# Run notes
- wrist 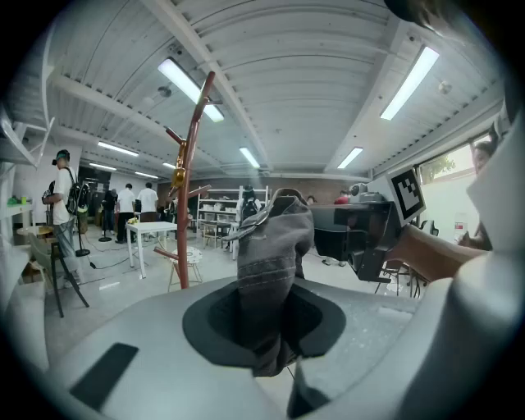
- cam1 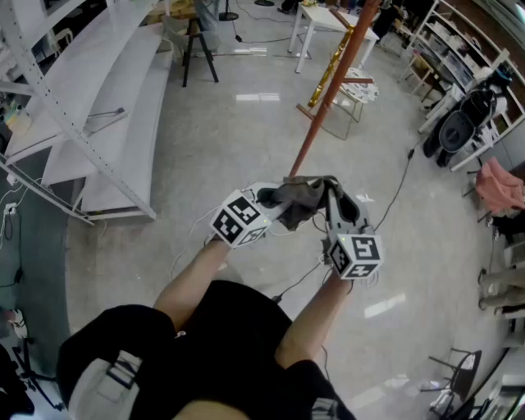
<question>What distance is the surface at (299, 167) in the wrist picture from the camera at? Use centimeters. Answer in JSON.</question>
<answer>{"value_cm": 429}</answer>
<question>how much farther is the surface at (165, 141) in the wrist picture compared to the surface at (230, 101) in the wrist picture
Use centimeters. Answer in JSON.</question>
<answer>{"value_cm": 124}</answer>
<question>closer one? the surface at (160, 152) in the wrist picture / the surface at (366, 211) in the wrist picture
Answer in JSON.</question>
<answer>{"value": "surface at (366, 211) in the wrist picture"}</answer>
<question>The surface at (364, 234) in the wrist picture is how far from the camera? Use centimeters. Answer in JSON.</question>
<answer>{"value_cm": 13}</answer>
